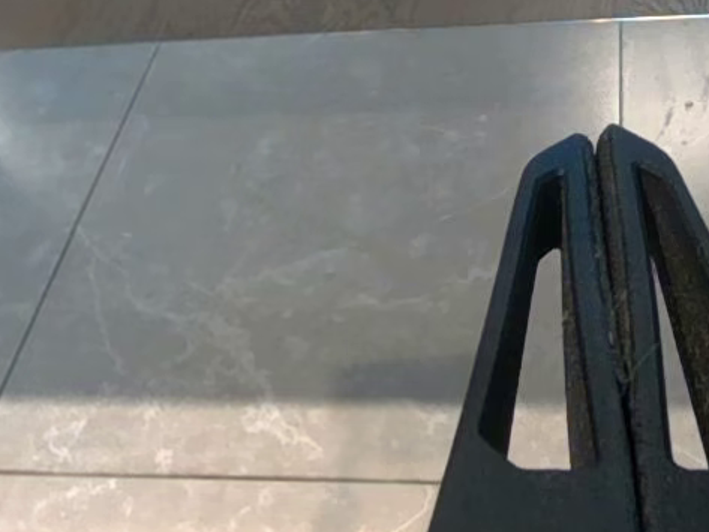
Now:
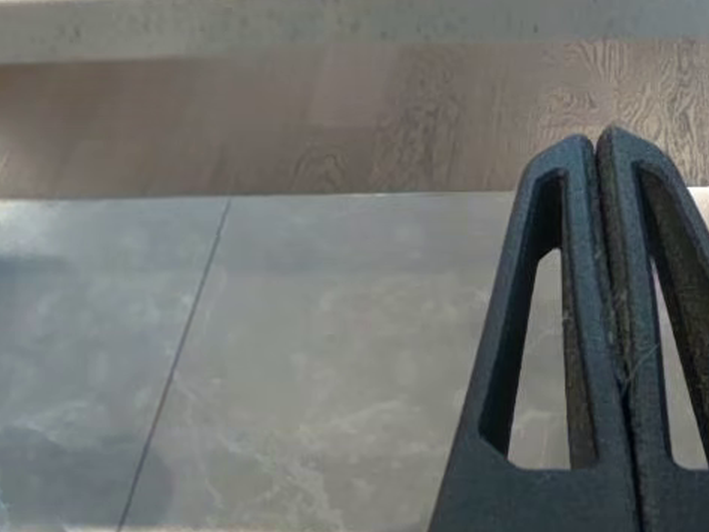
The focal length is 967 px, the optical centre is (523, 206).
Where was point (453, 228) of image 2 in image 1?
[417, 65]
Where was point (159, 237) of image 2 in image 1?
[72, 85]
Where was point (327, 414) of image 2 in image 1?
[257, 266]
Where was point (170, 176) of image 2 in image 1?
[90, 23]
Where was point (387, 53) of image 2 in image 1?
out of view
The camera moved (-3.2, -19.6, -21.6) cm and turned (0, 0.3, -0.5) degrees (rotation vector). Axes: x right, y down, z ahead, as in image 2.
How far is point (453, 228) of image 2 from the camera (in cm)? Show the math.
Match in image 1: (417, 65)
Lens distortion: small
With the camera's turn undone = (417, 65) rotated by (0, -0.3, 0.5) degrees = (413, 64)
Parallax in y = 64 − 228 = -164 px
Pixels from centre = 64 − 206 = -142 px
Depth = (focal length × move down − pixels from centre × move ahead) / parallax = (967 × (-19.6) − (-142) × (-21.6)) / (-164) = (-18953.2 − 3067.2) / (-164) = -22020.4 / (-164) = 134.3 cm
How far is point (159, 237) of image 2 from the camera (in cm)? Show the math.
Match in image 1: (72, 85)
Lens distortion: small
With the camera's turn undone = (72, 85) rotated by (0, -0.3, 0.5) degrees = (67, 81)
Parallax in y = 81 − 237 = -156 px
Pixels from centre = 81 − 206 = -125 px
Depth = (focal length × move down − pixels from centre × move ahead) / parallax = (967 × (-19.6) − (-125) × (-21.6)) / (-156) = (-18953.2 − 2700) / (-156) = -21653.2 / (-156) = 138.8 cm
